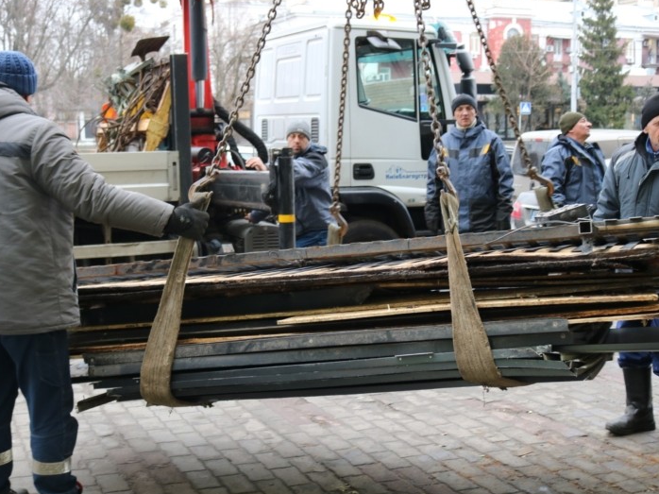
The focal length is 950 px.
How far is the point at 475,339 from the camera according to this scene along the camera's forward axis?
11.7ft

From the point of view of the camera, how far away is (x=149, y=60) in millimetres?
9293

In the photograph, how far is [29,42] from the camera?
25603mm

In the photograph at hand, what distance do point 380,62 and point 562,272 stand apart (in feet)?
21.6

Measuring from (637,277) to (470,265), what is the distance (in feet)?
2.08

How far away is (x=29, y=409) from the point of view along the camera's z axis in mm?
4101

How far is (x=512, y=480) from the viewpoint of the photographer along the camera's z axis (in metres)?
4.63

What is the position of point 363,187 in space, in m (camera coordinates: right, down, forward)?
(0.35, -0.61, 9.87)

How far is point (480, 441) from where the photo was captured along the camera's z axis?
5251 mm

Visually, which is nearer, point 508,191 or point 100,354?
point 100,354

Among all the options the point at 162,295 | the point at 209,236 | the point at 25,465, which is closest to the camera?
the point at 162,295

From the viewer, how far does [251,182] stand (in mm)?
8408

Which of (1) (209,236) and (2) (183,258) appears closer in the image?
(2) (183,258)

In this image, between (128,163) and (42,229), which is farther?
(128,163)

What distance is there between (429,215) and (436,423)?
8.74 ft

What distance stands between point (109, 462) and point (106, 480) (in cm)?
28

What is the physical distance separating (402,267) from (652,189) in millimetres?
1986

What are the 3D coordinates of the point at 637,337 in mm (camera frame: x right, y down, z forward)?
(1206, 355, 3725)

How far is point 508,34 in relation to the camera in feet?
195

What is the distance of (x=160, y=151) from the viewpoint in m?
8.57

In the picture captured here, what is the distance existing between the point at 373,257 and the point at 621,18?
220 ft

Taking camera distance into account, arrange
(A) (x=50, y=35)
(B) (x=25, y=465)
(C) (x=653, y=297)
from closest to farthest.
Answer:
(C) (x=653, y=297)
(B) (x=25, y=465)
(A) (x=50, y=35)

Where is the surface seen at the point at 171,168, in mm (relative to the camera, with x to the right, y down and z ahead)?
(-1405, -696, 8500)
